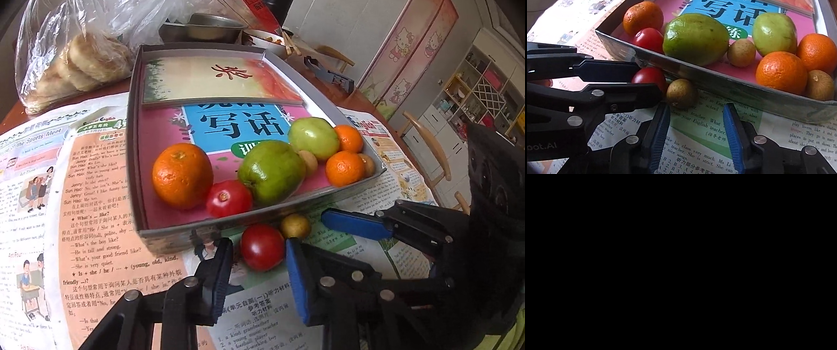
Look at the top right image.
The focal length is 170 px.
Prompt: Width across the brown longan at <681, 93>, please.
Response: ~1.0 in

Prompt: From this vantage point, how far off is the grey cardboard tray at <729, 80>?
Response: ~4.1 in

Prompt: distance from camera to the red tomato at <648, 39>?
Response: ~5.3 in

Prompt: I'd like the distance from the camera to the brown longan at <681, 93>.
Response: ~4.8 in

